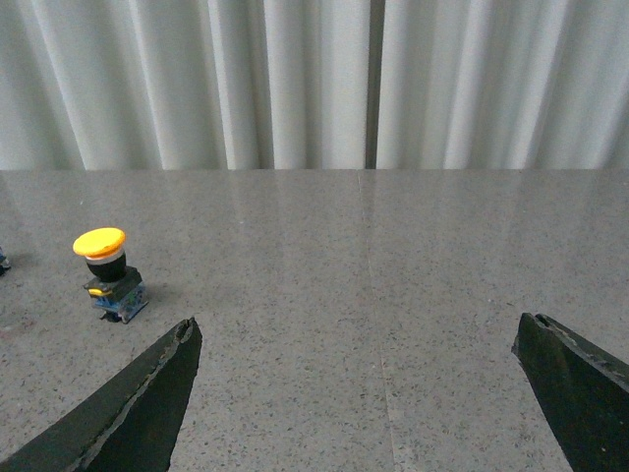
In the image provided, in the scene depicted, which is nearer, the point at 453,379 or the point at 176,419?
the point at 176,419

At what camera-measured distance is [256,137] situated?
699 millimetres

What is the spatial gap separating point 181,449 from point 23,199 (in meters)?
0.529

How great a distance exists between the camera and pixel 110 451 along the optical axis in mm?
64

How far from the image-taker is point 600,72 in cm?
61.4

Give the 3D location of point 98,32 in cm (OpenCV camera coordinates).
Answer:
(-34.2, -32.9, 61.3)

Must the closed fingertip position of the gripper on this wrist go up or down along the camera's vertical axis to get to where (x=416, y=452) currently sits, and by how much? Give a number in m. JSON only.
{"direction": "down", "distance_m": 0.108}

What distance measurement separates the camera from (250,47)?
0.627 m

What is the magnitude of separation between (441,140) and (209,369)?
0.562 metres

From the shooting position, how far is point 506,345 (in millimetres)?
314

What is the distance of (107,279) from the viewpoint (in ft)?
1.064

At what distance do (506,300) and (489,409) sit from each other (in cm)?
13.2

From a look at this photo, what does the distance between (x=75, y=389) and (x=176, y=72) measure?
0.525 meters

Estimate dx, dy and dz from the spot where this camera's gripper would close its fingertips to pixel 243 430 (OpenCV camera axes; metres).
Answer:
(-0.054, 0.100, 0.151)

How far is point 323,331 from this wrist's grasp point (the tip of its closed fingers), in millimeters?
236

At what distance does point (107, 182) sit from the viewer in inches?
25.06

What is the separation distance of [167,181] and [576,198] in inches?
24.76

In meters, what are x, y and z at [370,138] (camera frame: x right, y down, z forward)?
(0.098, -0.182, 0.695)

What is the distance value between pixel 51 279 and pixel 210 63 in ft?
1.396

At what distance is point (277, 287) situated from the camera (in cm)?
38.5

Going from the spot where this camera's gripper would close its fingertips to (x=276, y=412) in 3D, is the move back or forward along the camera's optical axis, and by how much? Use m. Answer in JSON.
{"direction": "forward", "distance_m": 0.162}

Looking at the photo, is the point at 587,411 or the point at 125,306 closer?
the point at 587,411

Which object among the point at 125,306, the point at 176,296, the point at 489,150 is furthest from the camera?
the point at 489,150

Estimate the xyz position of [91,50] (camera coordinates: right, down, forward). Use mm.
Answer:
(-356, -303, 618)

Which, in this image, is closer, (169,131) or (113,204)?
(113,204)

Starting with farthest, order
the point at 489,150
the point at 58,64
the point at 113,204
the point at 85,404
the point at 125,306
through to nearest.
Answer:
1. the point at 489,150
2. the point at 58,64
3. the point at 113,204
4. the point at 125,306
5. the point at 85,404

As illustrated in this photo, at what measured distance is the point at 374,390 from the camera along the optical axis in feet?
0.912
